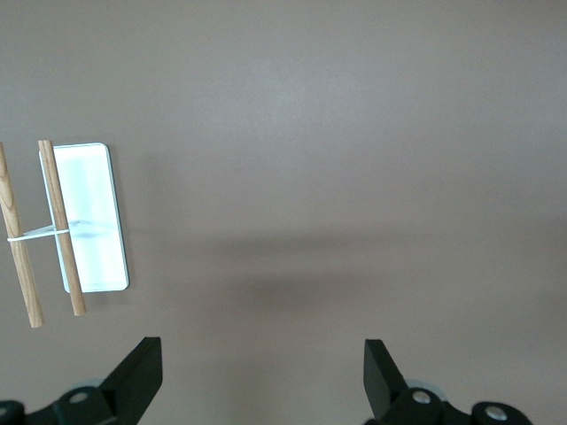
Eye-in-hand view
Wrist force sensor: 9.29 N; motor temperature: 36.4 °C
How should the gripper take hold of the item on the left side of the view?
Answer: Close gently on one of the wooden bars and lift slowly, keeping the item level.
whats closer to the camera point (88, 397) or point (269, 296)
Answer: Point (88, 397).
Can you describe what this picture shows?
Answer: A plain grey-brown surface with a pale rounded panel and two wooden bars joined by a white piece at the left, and two black gripper fingers at the bottom.
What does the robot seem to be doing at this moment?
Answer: It seems to be holding its open, empty gripper over a mostly bare surface, perhaps about to reach for something.
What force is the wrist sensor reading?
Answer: 9.29 N
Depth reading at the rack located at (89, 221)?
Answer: 55.8 centimetres.
